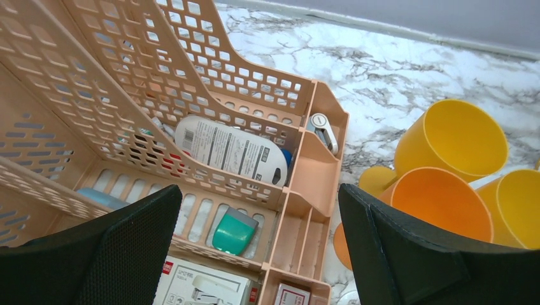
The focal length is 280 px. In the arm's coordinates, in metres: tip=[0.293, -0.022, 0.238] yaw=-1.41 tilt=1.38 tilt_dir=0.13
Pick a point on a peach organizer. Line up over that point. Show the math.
Peach organizer: pixel (117, 63)
Going straight down, the gripper lands at: (245, 256)
Offset right in the picture ≈ -0.159 m
Offset up in the picture ≈ 0.195 m
Picture right, in the arm's axes = (cos(yaw), sin(yaw)) = (cos(-1.41), sin(-1.41)) = (0.160, -0.987)
Picture up, in the arm's axes = (-sin(yaw), cos(yaw)) = (0.987, 0.160)
Move = offset right × picture right + offset up × picture up = -0.159 × (0.160, -0.987) + 0.195 × (0.987, 0.160) = (0.167, 0.188) m
Goal = tip + move = (0.293, -0.022) + (0.167, 0.188) = (0.460, 0.166) m
Length of the move = √(0.167² + 0.188²) = 0.251 m
Lined up before moving (within 0.02 m)? 0.251 ≥ 0.02, so no
